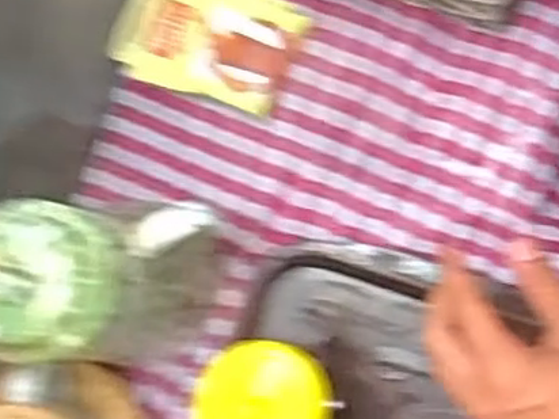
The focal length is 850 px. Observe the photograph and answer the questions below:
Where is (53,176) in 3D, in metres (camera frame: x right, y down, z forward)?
(-0.174, -0.029, 0.747)

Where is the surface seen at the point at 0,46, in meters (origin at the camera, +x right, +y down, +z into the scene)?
(-0.174, -0.107, 0.600)

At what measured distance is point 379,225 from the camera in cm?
69.3

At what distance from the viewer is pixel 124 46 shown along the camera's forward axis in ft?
2.34

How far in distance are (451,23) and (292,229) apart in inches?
8.41

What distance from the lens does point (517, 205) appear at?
656 mm

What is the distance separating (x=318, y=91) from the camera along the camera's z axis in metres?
0.69

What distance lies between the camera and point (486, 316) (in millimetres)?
416

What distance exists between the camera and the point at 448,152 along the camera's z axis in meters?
0.67

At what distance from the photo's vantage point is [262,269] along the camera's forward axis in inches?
28.07

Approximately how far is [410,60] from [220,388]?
0.29 meters

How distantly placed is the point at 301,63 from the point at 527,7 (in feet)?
0.62

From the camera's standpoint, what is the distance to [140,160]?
751 millimetres

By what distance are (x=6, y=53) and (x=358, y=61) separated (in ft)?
0.82

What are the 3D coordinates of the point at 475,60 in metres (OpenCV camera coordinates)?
(0.158, -0.121, 0.666)

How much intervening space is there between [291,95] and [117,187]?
0.553ft

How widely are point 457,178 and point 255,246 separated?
0.17m

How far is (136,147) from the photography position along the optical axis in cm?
75.1
